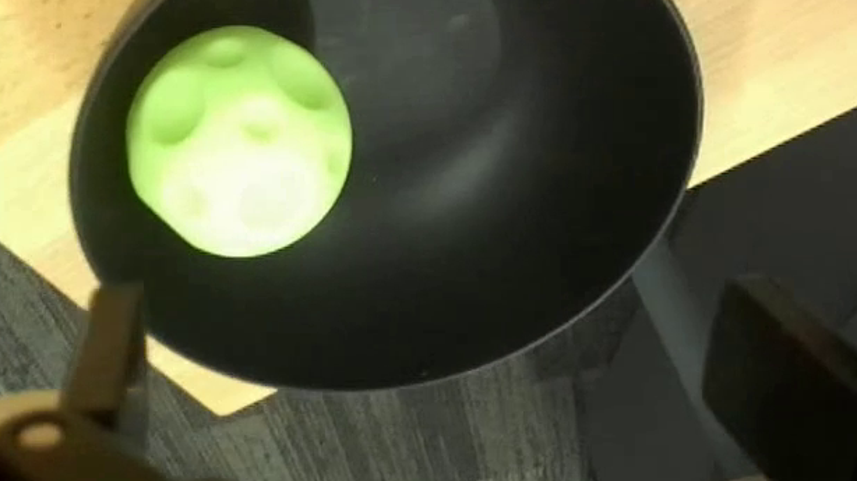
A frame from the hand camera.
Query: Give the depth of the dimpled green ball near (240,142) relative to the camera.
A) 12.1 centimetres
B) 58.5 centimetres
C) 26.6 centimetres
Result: C
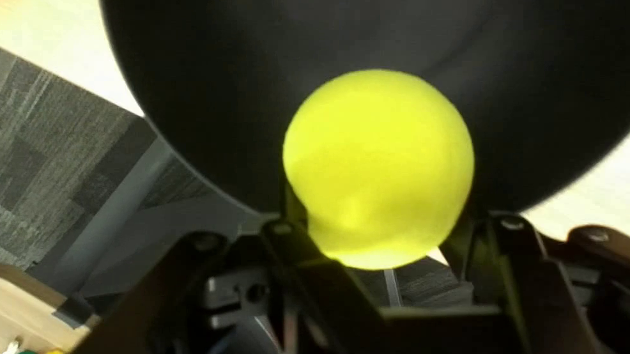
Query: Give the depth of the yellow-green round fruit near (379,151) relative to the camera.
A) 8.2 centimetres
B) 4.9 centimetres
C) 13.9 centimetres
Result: C
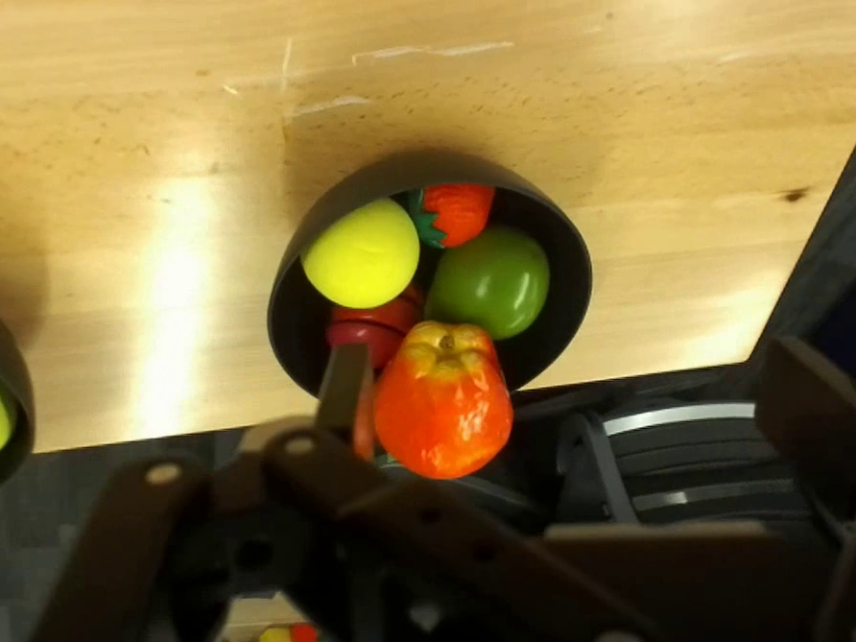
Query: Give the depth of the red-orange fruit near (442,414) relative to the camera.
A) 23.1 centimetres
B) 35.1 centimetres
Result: B
